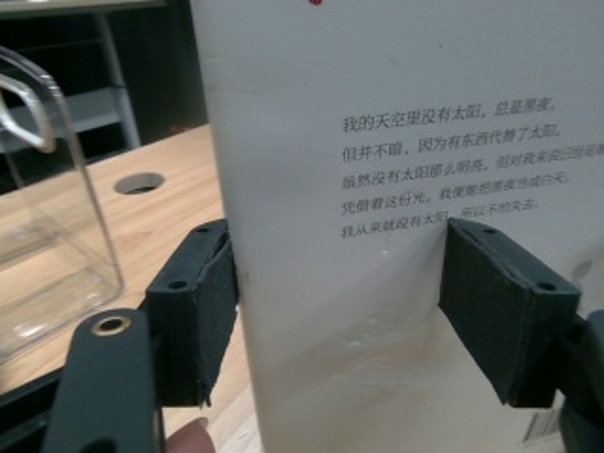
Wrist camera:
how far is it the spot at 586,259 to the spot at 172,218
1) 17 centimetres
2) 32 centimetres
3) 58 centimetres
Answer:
2) 32 centimetres
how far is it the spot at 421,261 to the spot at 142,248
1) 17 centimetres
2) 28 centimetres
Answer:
2) 28 centimetres
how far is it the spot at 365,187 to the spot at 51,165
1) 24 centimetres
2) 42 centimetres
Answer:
1) 24 centimetres
